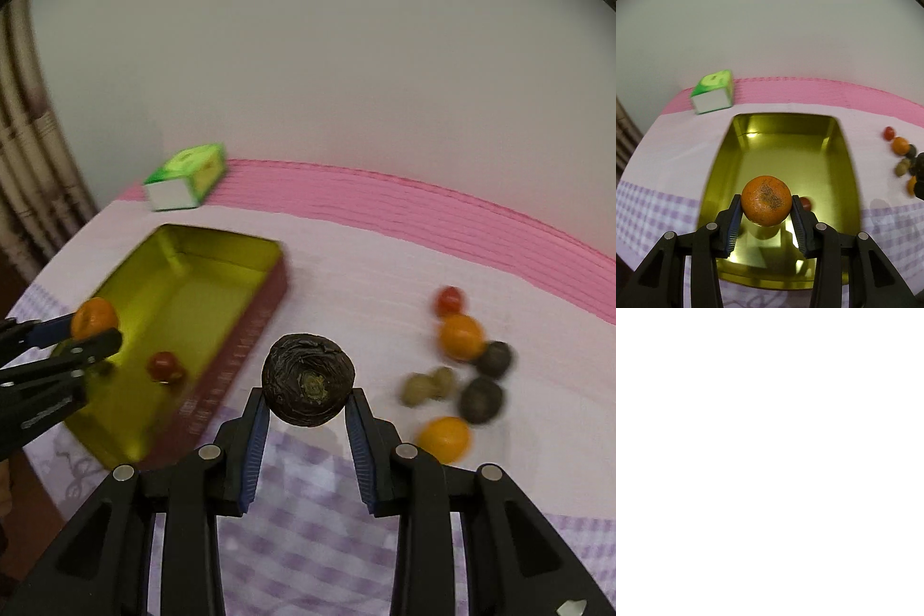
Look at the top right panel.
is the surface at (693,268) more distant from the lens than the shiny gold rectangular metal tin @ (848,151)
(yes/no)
no

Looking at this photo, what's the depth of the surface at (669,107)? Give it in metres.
0.395 m

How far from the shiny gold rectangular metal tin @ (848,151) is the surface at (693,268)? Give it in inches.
7.8 in

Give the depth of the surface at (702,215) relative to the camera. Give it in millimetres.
142 mm

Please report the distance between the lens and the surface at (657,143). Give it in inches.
11.4 in

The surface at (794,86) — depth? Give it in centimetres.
38.1 cm

